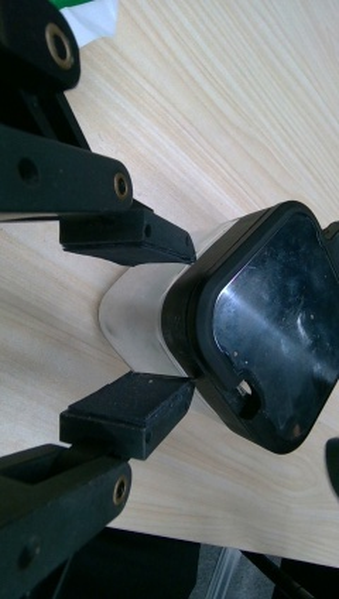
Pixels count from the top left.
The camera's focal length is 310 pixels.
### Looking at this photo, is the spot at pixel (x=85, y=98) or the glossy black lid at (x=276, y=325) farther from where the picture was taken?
the spot at pixel (x=85, y=98)

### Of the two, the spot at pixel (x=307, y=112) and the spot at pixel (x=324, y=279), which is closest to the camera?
the spot at pixel (x=324, y=279)

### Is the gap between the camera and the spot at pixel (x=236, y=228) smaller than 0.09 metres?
no

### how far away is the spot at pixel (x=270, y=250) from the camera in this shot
0.108 metres

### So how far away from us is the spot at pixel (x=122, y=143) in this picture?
0.169 metres

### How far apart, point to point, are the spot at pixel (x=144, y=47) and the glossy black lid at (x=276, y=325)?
0.179 metres

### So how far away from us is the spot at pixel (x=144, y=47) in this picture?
0.178 metres

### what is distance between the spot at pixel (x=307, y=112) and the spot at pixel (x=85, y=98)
0.205 metres

